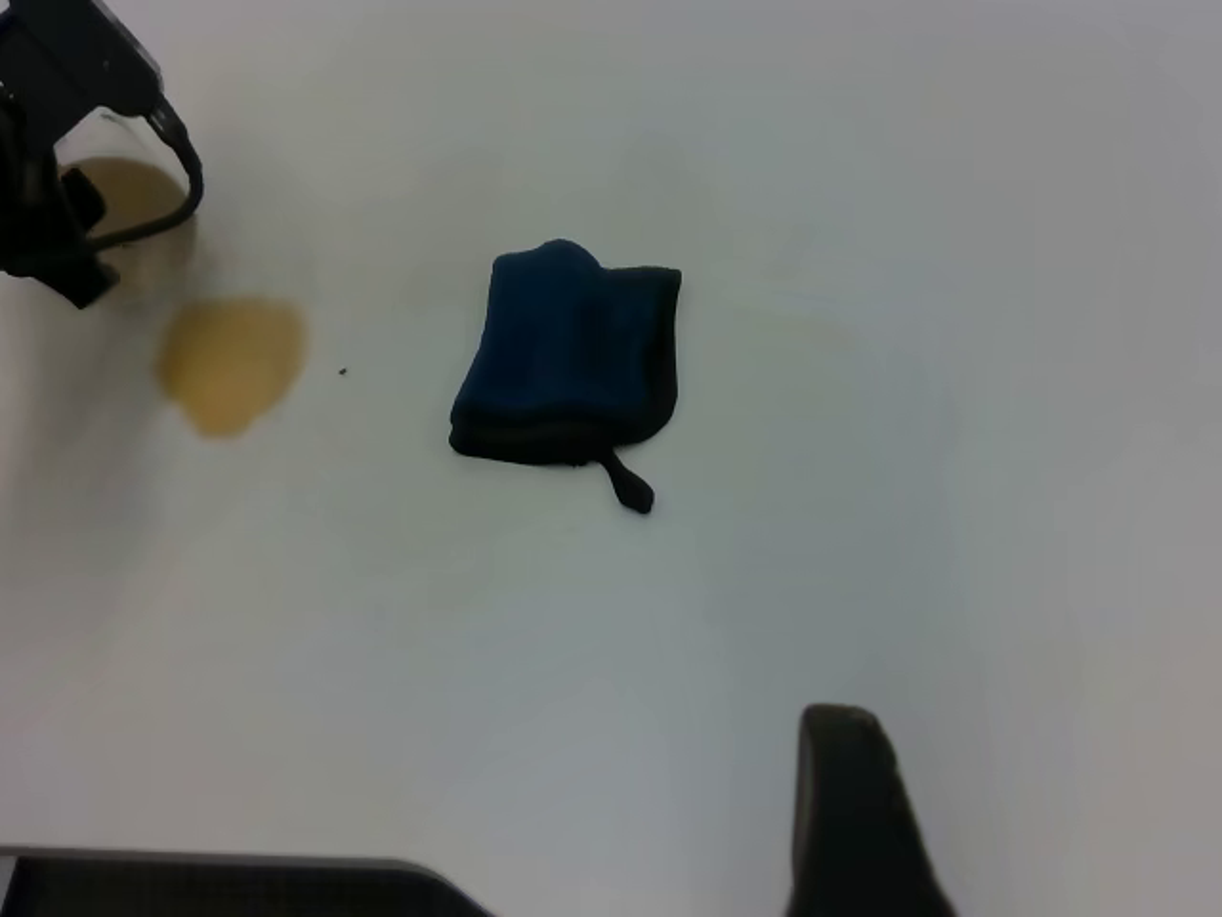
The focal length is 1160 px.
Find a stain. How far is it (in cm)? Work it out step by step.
Location: (230, 363)
Edges: (159, 367), (300, 367)
Apparent size = 300 - 159 = 141 px
True size ≈ 7.4 cm
Distance = focal length × true size / apparent size = 1160 × 7.4 / 141 = 60.9 cm
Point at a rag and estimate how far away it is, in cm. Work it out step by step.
Location: (566, 363)
Edges: (479, 343), (676, 396)
Apparent size = √((676 - 479)² + (396 - 343)²) = 204 px
True size ≈ 10.2 cm
Distance = focal length × true size / apparent size = 1160 × 10.2 / 204 = 58.0 cm
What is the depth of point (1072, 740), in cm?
45.9
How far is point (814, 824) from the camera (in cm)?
9.9
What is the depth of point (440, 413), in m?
0.576
